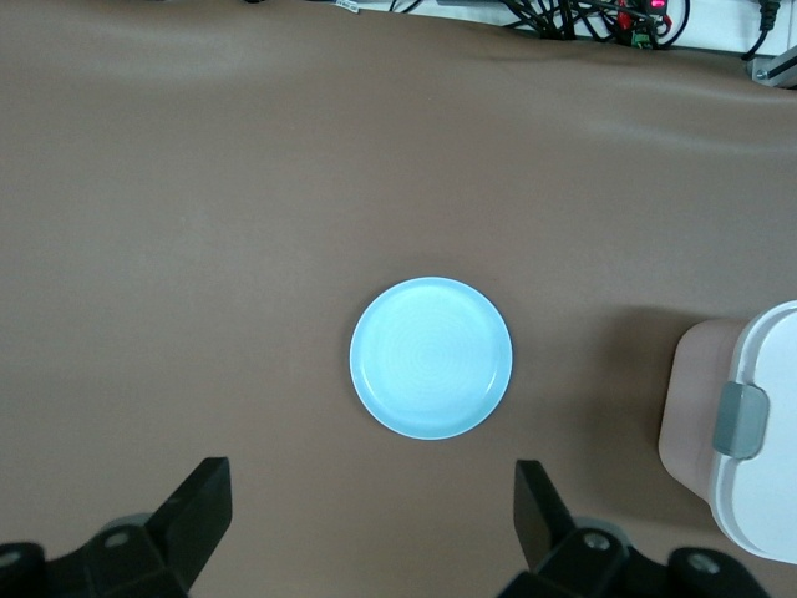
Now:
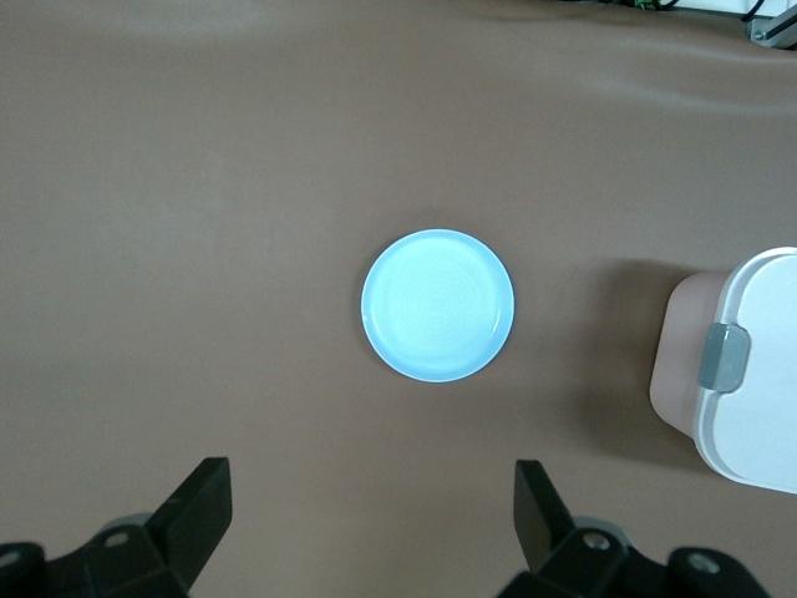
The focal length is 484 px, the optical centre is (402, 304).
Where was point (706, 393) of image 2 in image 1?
[723, 458]
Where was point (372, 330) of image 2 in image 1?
[362, 384]
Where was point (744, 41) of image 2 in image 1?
[745, 81]
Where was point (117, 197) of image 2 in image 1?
[93, 244]
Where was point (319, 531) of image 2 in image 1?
out of view
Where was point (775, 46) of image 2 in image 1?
[777, 86]
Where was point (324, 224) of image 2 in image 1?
[310, 271]
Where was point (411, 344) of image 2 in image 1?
[403, 398]
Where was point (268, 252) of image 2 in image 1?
[251, 301]
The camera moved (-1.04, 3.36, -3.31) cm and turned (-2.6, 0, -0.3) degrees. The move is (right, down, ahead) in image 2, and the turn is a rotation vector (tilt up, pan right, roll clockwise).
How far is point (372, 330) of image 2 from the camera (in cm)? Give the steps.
Match in image 1: (362, 384)
Lens distortion: small
With the camera's turn undone = (362, 384) rotated by (2.6, 0, 0.3) degrees = (362, 361)
Disparity in y = 361 - 330 = 31 px
Pixels from centre = 361 - 304 = 57 px
Depth = (focal length × move down - pixels from centre × move ahead) / disparity = (484 × 3.36 - 57 × (-3.31)) / 31 = (1626.24 - (-188.67)) / 31 = 1814.91 / 31 = 58.5 cm
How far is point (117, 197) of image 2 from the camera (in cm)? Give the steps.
Match in image 1: (93, 244)
Lens distortion: small
With the camera's turn undone = (93, 244) rotated by (2.6, 0, 0.3) degrees = (91, 220)
Disparity in x = 91 - 117 = -26 px
Pixels from centre = 91 - 402 = -311 px
Depth = (focal length × move right - pixels from centre × move ahead) / disparity = (484 × (-1.04) - (-311) × (-3.31)) / (-26) = (-503.36 - 1029.41) / (-26) = -1532.77 / (-26) = 59.0 cm
